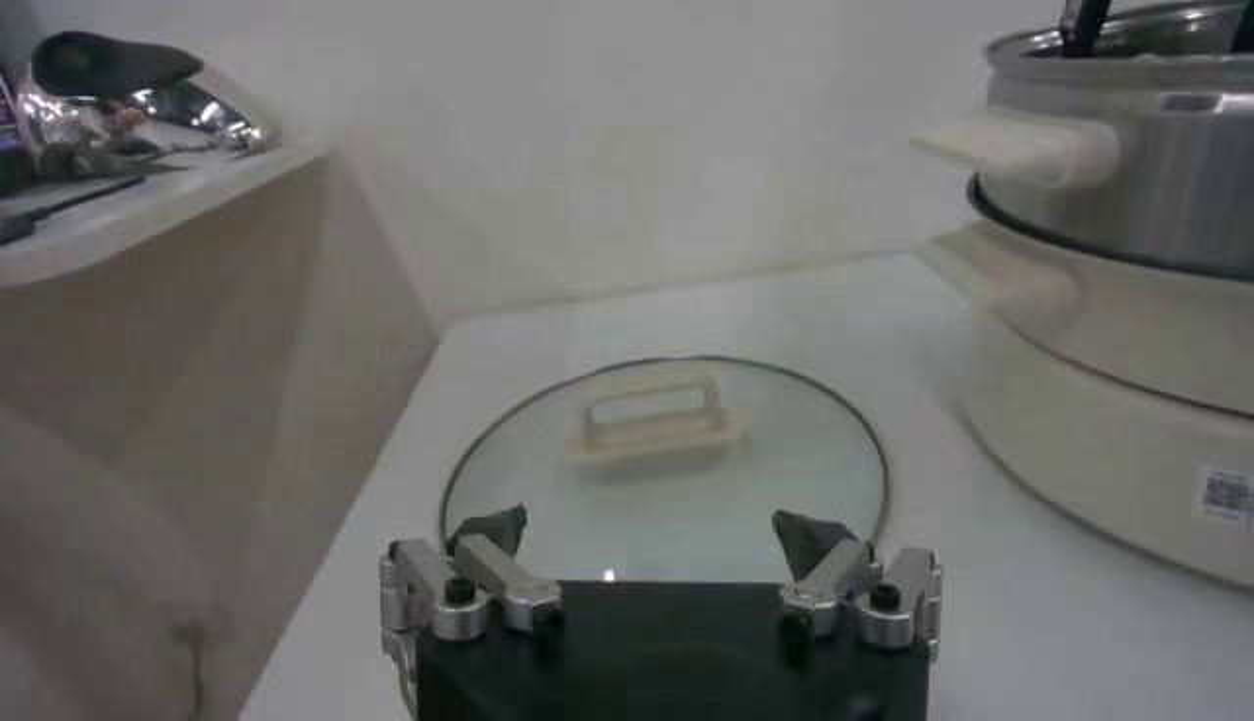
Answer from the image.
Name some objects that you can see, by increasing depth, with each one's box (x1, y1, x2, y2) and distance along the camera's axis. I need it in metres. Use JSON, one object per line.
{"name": "stainless steel pot", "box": [917, 2, 1254, 280], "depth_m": 0.234}
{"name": "white electric cooker", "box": [917, 2, 1254, 586], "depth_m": 0.255}
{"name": "black cable", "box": [0, 176, 145, 247], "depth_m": 0.350}
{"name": "glass pot lid", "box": [439, 357, 888, 582], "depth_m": 0.418}
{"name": "shiny silver kettle", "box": [16, 31, 276, 180], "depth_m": 0.512}
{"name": "black utensil", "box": [29, 31, 204, 98], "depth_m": 0.514}

